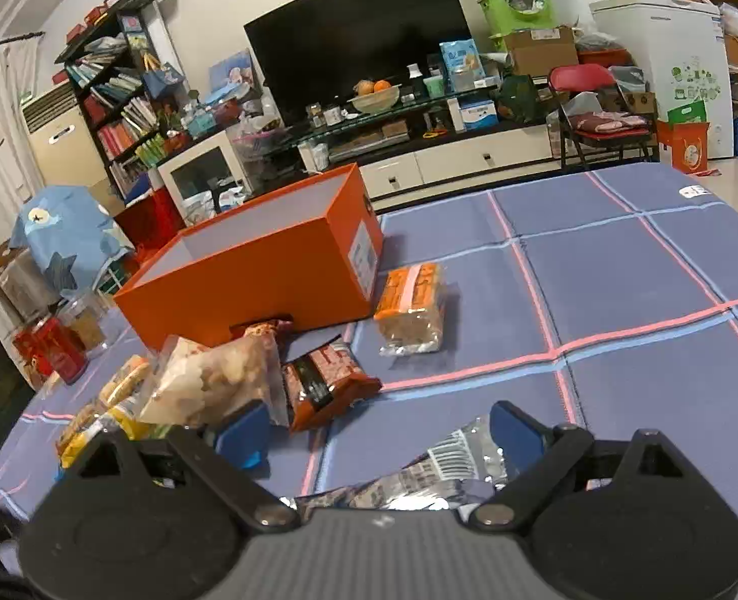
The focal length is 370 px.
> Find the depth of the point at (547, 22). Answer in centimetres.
About 125.7cm.
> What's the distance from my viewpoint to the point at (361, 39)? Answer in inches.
About 55.6in.
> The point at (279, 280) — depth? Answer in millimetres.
About 317mm.
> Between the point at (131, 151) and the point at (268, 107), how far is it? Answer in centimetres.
About 95.7cm.
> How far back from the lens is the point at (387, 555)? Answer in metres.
About 0.045m.
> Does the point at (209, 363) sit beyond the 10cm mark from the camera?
Yep.
